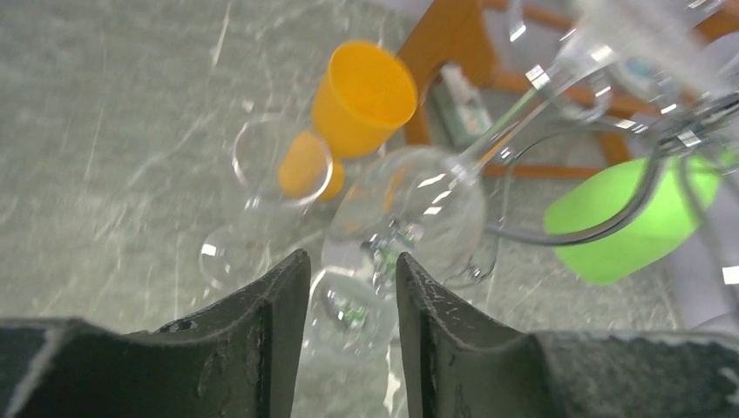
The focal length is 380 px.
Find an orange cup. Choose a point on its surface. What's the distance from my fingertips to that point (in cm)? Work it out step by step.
Where the fingertips would meet: pixel (353, 255), depth ≈ 14.9 cm
Orange cup: pixel (365, 100), depth ≈ 37.2 cm
Ahead = object depth - fingertip depth = 37.2 - 14.9 = 22.3 cm
Right of the fingertips ≈ 0.3 cm
Down from the fingertips ≈ -12.7 cm
Straight-line distance = sqrt(ahead^2 + right^2 + down^2) = sqrt(22.3^2 + 0.3^2 + (-12.7)^2) = 25.7 cm
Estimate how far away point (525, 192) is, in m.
0.60
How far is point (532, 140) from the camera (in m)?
0.66
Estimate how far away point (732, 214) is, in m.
0.67
